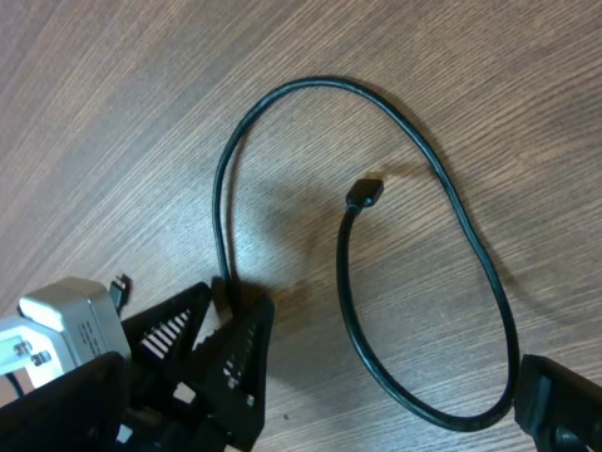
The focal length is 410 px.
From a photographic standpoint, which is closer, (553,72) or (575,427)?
(575,427)

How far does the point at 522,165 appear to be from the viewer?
198 mm

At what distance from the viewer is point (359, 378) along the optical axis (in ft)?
0.876

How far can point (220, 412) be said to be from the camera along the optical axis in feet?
0.691

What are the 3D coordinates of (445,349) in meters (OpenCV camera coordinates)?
(0.086, 0.073, 0.236)

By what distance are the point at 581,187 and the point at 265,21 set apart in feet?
0.651

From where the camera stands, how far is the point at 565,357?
0.206 meters

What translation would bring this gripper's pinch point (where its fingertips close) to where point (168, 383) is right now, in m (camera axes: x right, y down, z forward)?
(-0.075, 0.048, 0.122)

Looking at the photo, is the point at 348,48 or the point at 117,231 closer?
the point at 348,48

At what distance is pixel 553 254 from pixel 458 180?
61mm

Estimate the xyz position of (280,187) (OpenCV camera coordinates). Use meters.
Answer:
(-0.013, -0.025, 0.265)

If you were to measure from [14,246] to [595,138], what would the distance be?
0.483 m

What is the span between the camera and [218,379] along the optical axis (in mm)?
212

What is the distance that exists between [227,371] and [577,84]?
23.0cm

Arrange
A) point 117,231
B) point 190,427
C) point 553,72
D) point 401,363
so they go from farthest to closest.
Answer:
1. point 117,231
2. point 401,363
3. point 190,427
4. point 553,72

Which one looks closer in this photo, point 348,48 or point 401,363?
point 348,48

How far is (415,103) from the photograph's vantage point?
0.216 meters

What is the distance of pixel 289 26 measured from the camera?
240 millimetres

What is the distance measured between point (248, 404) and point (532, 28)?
24.6 centimetres

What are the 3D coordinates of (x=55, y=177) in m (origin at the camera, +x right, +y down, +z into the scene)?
(-0.211, -0.042, 0.365)

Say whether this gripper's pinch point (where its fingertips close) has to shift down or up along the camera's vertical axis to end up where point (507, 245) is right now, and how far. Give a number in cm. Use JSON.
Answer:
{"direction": "up", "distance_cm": 2.4}

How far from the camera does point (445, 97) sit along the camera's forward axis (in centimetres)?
20.8

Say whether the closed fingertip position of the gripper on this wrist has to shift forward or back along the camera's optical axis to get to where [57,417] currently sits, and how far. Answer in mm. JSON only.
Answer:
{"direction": "back", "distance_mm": 21}

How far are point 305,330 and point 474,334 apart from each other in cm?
11.0

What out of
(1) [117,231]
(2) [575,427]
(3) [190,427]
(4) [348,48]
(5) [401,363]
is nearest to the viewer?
(2) [575,427]

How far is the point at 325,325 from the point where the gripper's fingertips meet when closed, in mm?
179

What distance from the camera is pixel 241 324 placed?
0.784ft
